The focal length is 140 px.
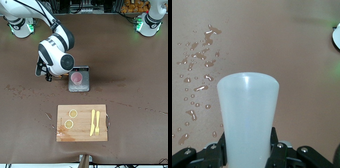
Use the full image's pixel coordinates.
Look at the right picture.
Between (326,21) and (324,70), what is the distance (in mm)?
264

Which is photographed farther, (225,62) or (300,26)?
(300,26)

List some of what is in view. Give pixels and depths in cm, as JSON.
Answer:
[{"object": "sauce", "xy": [208, 64], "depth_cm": 37.6}]

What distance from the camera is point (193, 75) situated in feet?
1.163

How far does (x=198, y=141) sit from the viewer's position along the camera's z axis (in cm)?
29.2

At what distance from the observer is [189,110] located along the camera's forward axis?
0.316m

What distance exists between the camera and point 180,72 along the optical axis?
1.149ft

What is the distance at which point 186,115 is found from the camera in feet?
1.017

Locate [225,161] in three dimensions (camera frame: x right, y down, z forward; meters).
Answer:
(-0.029, 0.072, 0.125)

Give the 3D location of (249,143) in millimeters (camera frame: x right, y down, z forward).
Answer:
(-5, 52, 119)

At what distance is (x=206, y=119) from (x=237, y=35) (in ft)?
0.895

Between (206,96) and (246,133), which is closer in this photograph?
(246,133)

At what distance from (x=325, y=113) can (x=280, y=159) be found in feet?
1.120

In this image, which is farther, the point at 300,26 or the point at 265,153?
the point at 300,26

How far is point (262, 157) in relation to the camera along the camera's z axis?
11.8cm

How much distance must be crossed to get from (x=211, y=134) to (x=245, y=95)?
222 mm

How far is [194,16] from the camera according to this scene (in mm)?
438

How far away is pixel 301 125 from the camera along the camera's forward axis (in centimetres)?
35.1
